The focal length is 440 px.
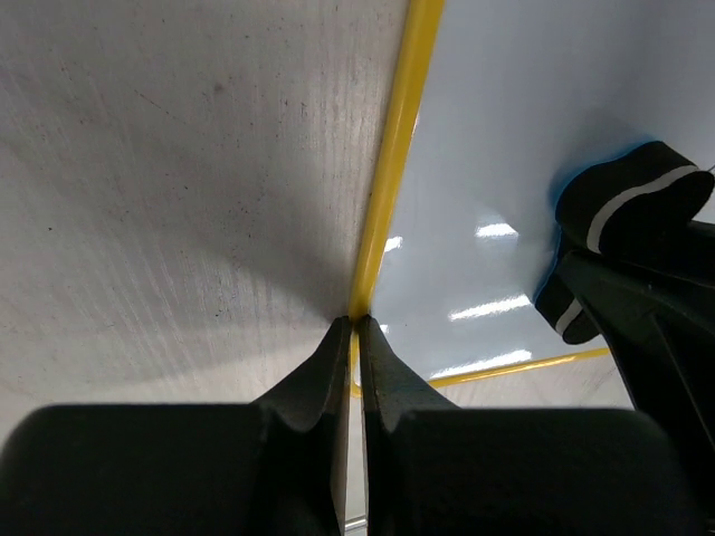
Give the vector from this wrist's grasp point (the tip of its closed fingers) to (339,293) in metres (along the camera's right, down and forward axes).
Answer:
(-0.003, -0.012, -0.007)

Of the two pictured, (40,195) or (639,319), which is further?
(639,319)

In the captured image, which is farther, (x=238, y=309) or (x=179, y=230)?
(x=238, y=309)

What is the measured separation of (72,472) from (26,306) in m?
0.10

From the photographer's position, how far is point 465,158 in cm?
11.5

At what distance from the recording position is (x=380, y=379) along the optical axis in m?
0.09

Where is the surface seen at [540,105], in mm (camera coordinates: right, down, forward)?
(48, -44, 110)

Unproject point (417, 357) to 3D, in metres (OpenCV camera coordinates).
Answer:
(0.026, 0.033, 0.182)

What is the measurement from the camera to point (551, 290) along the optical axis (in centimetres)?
16.5

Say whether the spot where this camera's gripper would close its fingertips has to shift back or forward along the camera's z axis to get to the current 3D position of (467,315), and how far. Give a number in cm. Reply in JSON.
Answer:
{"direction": "forward", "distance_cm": 2.1}

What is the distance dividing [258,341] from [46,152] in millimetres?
81

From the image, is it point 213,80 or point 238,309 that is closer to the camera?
point 213,80

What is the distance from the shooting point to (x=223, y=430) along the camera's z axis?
0.106 feet

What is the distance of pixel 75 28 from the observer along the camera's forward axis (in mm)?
76

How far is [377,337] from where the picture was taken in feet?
0.40

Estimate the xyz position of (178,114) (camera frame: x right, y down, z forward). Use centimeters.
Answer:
(-3.6, -3.4, 9.0)

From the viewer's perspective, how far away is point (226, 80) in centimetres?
8.8

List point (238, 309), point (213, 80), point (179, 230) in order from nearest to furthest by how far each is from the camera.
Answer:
point (213, 80)
point (179, 230)
point (238, 309)

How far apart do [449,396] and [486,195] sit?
12.4cm

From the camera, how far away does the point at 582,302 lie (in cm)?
13.7

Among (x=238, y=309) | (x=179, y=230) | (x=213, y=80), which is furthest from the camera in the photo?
(x=238, y=309)

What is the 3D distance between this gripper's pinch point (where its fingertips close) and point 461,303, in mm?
45

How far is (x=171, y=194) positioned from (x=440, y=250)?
80 millimetres

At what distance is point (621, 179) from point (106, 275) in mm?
144

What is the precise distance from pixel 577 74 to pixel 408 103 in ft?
0.14

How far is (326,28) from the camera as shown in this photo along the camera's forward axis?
0.283 feet

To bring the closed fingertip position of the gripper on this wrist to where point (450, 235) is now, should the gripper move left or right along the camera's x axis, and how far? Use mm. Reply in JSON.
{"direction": "right", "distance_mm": 32}
